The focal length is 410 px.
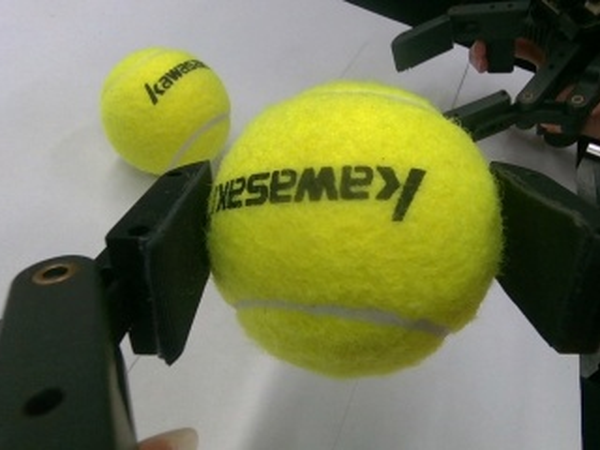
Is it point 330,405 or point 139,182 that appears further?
point 139,182

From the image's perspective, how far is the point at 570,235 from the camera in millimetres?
68

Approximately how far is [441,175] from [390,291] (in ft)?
0.07

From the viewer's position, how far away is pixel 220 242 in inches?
3.12

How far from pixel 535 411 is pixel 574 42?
0.20 m

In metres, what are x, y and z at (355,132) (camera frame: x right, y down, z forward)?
(0.009, -0.015, 0.067)

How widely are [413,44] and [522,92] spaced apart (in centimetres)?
8.5

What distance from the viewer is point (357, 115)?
0.07m

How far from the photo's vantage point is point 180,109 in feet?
0.64

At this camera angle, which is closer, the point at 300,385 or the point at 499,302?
the point at 300,385

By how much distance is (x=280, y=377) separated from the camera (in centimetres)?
18.2

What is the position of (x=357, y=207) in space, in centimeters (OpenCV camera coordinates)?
(0.9, -0.3, 6.3)

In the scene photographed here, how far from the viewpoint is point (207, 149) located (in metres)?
0.21

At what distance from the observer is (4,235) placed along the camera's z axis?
202 millimetres

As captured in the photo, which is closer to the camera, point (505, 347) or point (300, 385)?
point (300, 385)

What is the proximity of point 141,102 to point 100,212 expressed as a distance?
6.5 centimetres

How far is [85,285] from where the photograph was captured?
6.5 centimetres

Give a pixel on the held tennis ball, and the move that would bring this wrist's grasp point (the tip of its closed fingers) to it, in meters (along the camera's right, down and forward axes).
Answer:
(351, 225), offset (-0.003, 0.005, -0.044)
